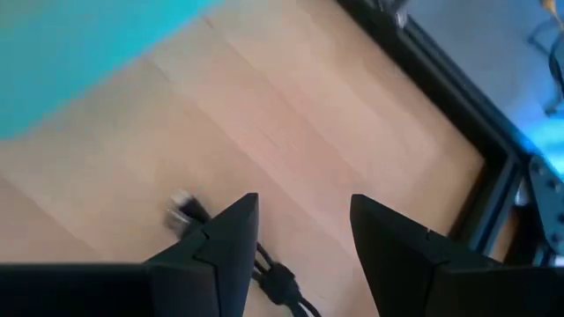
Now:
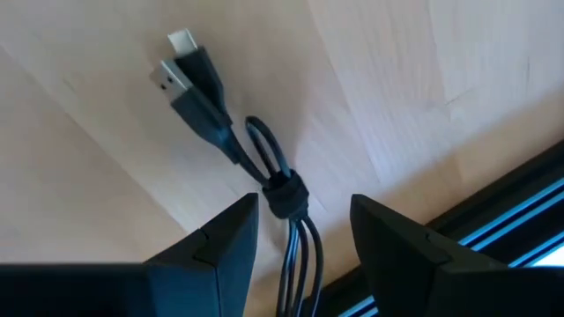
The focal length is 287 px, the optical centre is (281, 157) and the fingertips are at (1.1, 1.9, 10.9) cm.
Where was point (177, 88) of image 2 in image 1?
[181, 223]
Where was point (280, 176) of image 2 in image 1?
[270, 270]
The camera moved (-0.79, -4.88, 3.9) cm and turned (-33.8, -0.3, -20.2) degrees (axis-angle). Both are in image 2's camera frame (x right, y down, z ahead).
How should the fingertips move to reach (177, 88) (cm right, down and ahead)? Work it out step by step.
In image 1: (181, 223)
Lens distortion: small
Corrected for the turn = (181, 223) rotated by (33.8, 0.3, 20.2) degrees = (189, 8)
Shift in y = 8 - 88 = -80 px
Pixels from centre = 8 - 157 = -149 px
Depth = (focal length * move down - pixels from centre * move ahead) / shift = (287 * (-4.88) - (-149) * 3.9) / (-80) = (-1400.56 - (-581.1)) / (-80) = -819.46 / (-80) = 10.2 cm
Right of the camera = (x - centre x) * depth / focal length = (177 - 281) * 10.2 / 287 = -3.7 cm
Down from the camera = (y - centre y) * depth / focal length = (88 - 157) * 10.2 / 287 = -2.5 cm
Offset = (right, down, depth) - fingertips = (-3.7, -2.5, 10.2) - (1.1, 1.9, 10.9) = (-4.8, -4.4, -0.7) cm
Between the fingers? no
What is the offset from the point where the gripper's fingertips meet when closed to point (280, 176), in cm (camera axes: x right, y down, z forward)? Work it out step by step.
In image 1: (270, 270)
Lens distortion: small
Corrected for the turn = (270, 270) rotated by (33.8, 0.3, 20.2) degrees = (265, 88)
Shift in y = 88 - 176 = -88 px
Pixels from centre = 88 - 157 = -69 px
Depth = (focal length * move down - pixels from centre * move ahead) / shift = (287 * (-4.88) - (-69) * 3.9) / (-88) = (-1400.56 - (-269.1)) / (-88) = -1131.46 / (-88) = 12.9 cm
Right of the camera = (x - centre x) * depth / focal length = (280 - 281) * 12.9 / 287 = 0.0 cm
Down from the camera = (y - centre y) * depth / focal length = (176 - 157) * 12.9 / 287 = 0.9 cm
Offset = (right, down, depth) - fingertips = (0.0, 0.9, 12.9) - (1.1, 1.9, 10.9) = (-1.1, -1.0, 2.0) cm
Between the fingers? no
